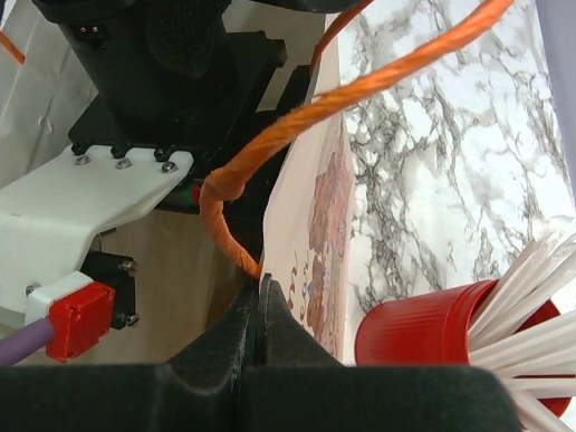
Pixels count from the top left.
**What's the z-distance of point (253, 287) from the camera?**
137 millimeters

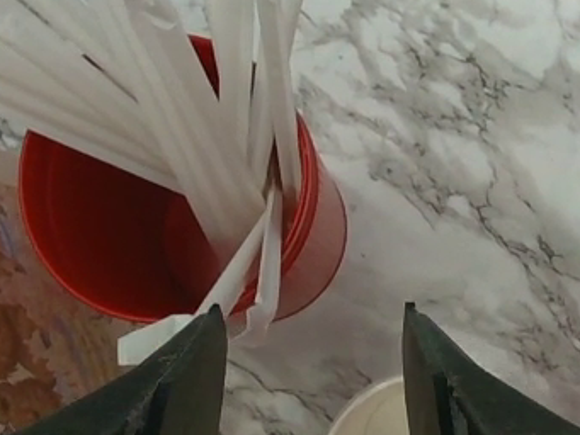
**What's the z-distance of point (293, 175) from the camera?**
248 millimeters

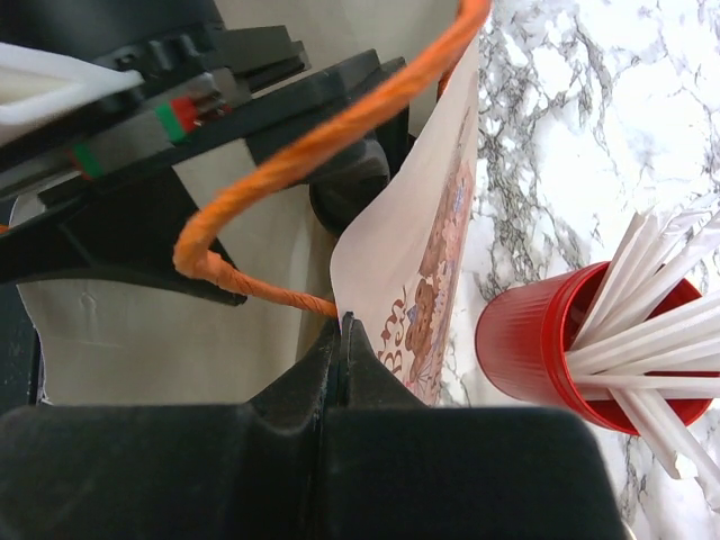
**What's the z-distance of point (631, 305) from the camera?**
277 millimeters

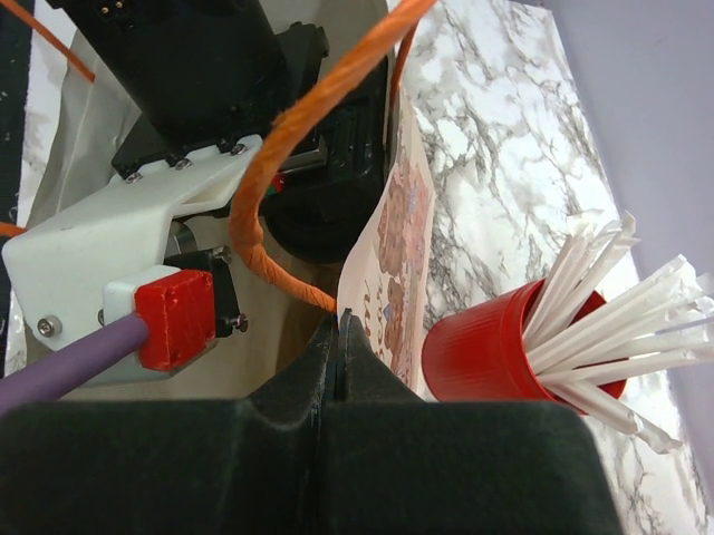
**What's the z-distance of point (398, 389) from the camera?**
85 millimeters

